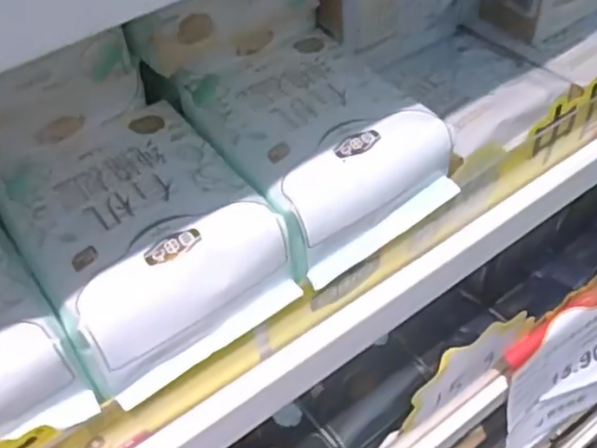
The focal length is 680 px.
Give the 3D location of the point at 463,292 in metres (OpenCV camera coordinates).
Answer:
(0.145, 0.060, 0.592)

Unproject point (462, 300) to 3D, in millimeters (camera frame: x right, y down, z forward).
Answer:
(142, 66, 582)

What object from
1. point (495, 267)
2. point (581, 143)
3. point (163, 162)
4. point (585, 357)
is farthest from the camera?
point (585, 357)

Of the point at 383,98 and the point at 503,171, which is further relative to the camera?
the point at 503,171

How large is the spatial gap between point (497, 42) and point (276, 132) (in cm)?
18.2

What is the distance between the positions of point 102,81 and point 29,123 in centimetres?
3.7

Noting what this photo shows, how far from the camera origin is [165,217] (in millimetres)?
281

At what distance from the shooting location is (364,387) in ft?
1.678

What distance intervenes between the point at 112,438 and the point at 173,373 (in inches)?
1.61

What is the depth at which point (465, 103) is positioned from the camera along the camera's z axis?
14.65 inches

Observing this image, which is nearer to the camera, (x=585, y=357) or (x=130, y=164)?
(x=130, y=164)

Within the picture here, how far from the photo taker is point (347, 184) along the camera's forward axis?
0.300 meters

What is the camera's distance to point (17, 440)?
10.17 inches

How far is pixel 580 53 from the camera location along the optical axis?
1.303 ft

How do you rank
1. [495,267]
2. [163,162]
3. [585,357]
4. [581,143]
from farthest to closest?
[585,357], [495,267], [581,143], [163,162]

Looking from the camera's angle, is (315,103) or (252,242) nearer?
(252,242)

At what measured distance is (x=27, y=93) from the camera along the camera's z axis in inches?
11.38

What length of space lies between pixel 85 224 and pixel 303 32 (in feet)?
0.523

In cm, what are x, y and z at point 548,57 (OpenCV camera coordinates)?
(14.9, -9.9, 40.0)

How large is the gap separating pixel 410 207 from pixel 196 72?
0.418 ft

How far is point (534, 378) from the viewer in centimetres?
60.3

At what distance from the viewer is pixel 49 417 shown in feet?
0.865
